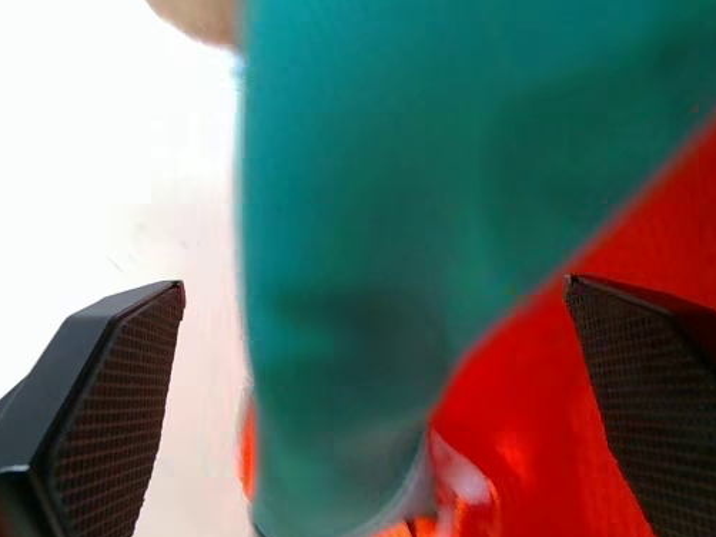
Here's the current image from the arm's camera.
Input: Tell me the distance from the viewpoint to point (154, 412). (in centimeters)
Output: approximately 8.9 cm
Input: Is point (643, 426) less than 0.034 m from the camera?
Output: nope
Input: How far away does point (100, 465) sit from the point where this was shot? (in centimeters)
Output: approximately 6.8 cm
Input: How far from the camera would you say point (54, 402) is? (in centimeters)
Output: approximately 6.2 cm
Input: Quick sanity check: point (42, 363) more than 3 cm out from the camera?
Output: yep
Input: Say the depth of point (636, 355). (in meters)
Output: approximately 0.084 m
